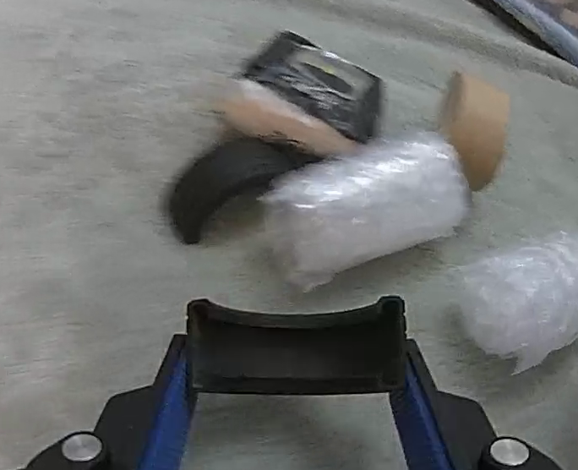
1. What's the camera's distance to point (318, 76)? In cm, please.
18.6 centimeters
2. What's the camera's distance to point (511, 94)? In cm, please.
27.0 centimeters
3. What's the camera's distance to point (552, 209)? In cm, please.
21.3 centimeters
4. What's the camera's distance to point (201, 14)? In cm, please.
26.3 centimeters
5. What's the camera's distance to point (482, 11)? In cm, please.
34.2 centimeters
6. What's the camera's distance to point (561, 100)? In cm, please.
27.9 centimeters
